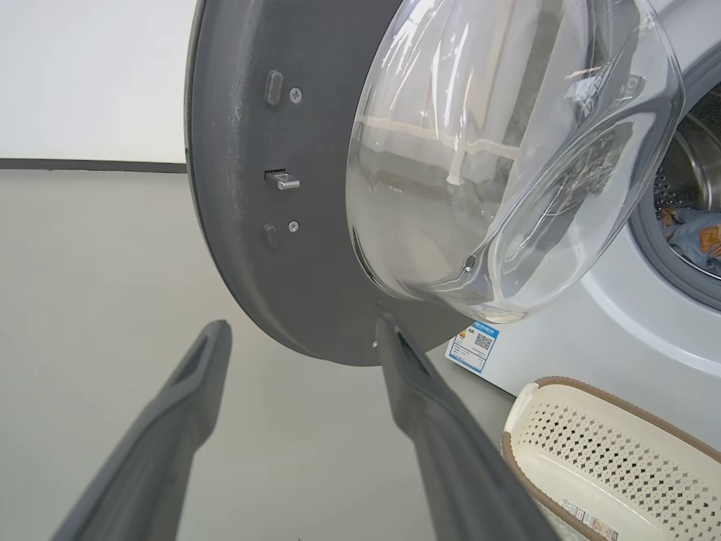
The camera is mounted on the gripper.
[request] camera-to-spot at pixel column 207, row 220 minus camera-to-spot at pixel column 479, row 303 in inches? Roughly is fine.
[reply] -2 inches
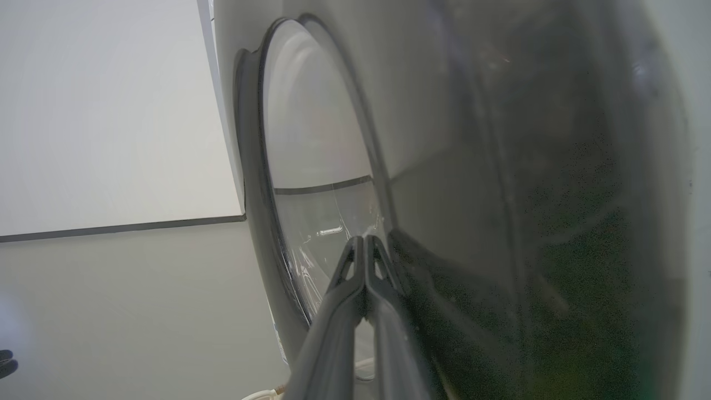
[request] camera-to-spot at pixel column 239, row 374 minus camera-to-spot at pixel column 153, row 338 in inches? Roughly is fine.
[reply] -5 inches
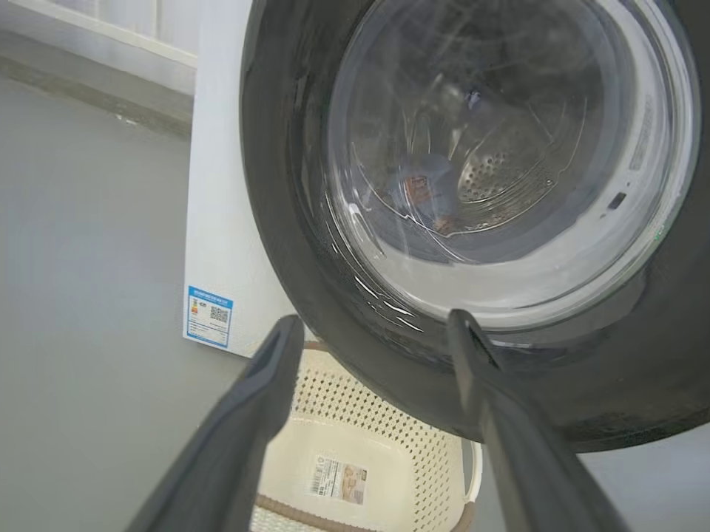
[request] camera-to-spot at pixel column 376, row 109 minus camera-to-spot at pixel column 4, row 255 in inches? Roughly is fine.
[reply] -10 inches
